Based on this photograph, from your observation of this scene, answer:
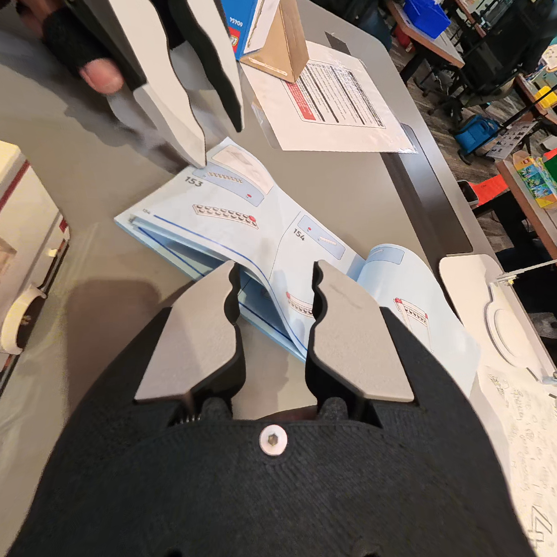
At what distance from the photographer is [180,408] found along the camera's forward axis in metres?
0.062

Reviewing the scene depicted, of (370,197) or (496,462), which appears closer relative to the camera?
(496,462)

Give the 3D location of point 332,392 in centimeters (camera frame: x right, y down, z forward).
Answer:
(1.6, 3.4, 6.9)

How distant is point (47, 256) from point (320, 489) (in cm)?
16.1

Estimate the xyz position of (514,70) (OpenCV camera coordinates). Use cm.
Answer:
(252.5, -222.7, 250.0)

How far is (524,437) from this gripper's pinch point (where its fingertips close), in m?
0.318

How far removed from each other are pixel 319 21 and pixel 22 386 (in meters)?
0.635

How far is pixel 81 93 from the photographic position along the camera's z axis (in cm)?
18.1

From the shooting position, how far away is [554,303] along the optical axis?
3.663 ft

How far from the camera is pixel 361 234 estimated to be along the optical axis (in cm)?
26.4

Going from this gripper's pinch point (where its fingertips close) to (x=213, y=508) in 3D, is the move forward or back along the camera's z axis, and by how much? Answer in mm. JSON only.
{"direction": "back", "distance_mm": 104}

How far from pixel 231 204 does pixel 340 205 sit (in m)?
0.147

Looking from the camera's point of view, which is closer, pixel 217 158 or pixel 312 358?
pixel 312 358

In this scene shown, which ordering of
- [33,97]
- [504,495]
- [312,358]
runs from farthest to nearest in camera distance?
[33,97]
[312,358]
[504,495]

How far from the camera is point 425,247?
30.9 centimetres

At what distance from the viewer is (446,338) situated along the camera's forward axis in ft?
0.690

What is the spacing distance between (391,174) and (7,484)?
0.441 meters

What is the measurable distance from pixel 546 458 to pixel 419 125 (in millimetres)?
524

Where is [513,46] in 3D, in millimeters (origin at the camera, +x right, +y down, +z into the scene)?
(2385, -2350, 2370)

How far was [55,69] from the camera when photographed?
0.180m

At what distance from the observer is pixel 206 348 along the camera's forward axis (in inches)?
2.96

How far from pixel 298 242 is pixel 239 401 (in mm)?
138

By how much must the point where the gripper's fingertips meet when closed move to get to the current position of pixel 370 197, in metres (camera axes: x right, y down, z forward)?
(0.118, -0.095, 0.152)

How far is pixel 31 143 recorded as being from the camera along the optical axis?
15.5 centimetres

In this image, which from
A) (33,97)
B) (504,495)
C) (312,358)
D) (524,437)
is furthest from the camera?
(524,437)

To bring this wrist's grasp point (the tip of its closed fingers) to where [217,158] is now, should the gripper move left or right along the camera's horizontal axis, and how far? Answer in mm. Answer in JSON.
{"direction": "left", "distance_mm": 50}

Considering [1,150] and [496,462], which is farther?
[1,150]
